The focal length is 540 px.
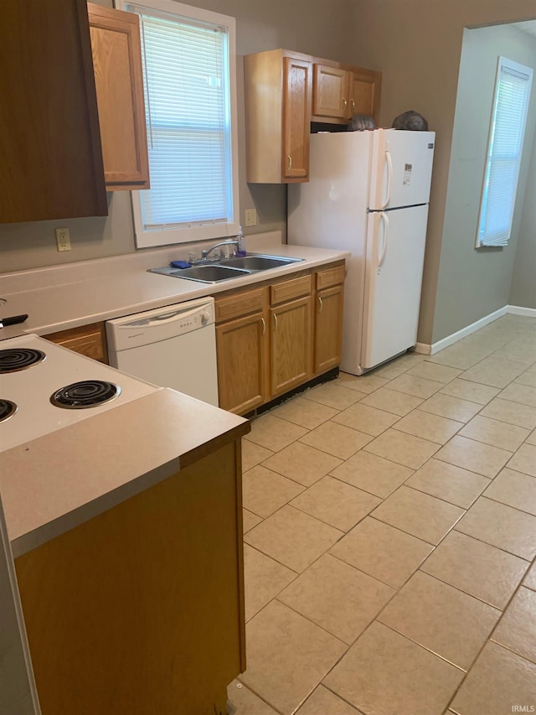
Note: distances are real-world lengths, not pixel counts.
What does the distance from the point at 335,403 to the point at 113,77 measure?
2212 millimetres

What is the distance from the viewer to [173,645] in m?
1.25

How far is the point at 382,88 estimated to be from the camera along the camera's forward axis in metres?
4.10

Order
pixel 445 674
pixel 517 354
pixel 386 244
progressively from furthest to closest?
pixel 517 354, pixel 386 244, pixel 445 674

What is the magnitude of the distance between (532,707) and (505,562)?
631 millimetres

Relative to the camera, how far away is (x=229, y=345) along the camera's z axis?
2885 millimetres

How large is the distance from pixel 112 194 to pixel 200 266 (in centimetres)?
63

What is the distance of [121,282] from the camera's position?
2.73m

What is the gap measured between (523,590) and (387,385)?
1.95m

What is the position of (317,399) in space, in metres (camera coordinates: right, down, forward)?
(0.33, 0.28, 3.55)

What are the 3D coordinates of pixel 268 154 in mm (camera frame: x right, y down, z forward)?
(3, -1304, 3445)

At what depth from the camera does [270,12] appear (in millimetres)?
3461

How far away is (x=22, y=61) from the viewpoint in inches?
29.0

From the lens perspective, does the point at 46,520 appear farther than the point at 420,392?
No

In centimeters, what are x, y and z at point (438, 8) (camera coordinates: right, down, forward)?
(118, -241, 370)

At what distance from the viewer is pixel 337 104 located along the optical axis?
3711 mm

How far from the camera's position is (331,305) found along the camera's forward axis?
3621 mm

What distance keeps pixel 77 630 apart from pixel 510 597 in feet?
5.14

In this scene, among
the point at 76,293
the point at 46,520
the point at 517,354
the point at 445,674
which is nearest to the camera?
the point at 46,520

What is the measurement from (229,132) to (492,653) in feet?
10.00

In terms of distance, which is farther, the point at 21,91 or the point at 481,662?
the point at 481,662

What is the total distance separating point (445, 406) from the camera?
136 inches

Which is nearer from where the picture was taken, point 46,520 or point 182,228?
point 46,520
